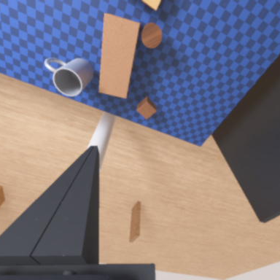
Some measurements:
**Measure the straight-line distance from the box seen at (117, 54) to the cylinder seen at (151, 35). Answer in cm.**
8.6

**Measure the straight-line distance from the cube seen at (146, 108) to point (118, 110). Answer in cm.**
10.7

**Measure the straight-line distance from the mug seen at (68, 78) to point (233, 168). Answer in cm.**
62.7

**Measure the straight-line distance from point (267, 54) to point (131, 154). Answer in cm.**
128.9

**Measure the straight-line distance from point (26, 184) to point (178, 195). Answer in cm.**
185.5

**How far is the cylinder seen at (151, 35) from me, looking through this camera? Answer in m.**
0.338

